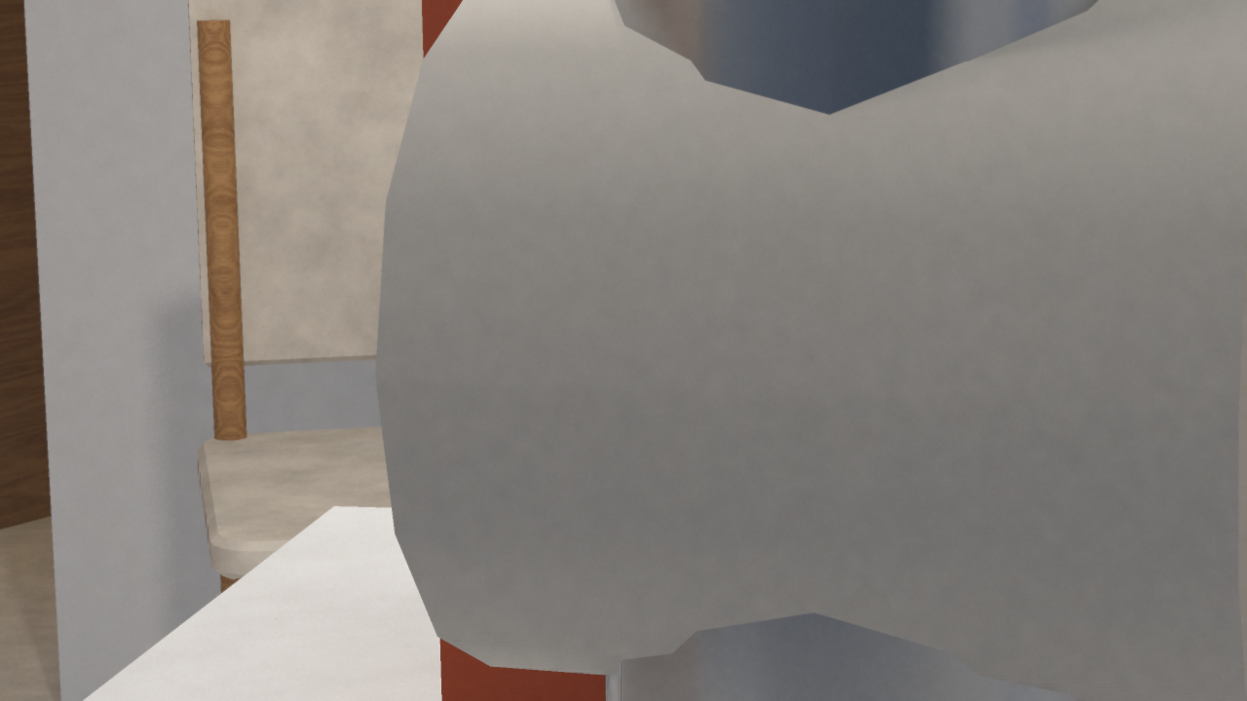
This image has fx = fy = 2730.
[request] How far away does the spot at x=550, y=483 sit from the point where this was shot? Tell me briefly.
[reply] From the viewpoint of this photo, the spot at x=550, y=483 is 0.300 m away.
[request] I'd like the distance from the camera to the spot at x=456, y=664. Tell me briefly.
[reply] From the viewpoint of this photo, the spot at x=456, y=664 is 0.613 m away.
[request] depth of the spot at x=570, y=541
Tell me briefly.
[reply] The spot at x=570, y=541 has a depth from the camera of 0.302 m.
